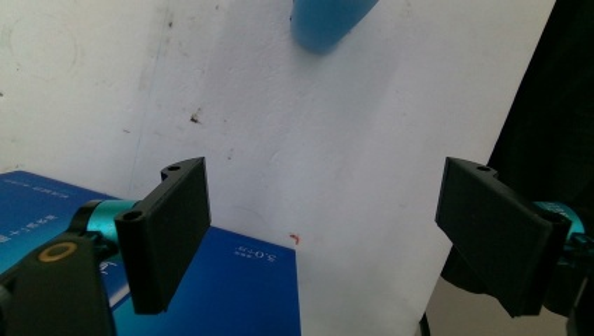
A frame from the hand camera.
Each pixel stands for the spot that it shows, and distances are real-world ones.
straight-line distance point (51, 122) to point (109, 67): 6.8 cm
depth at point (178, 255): 8.3 cm
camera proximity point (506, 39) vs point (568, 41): point (506, 39)
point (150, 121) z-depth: 25.2 cm
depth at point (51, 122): 24.9 cm
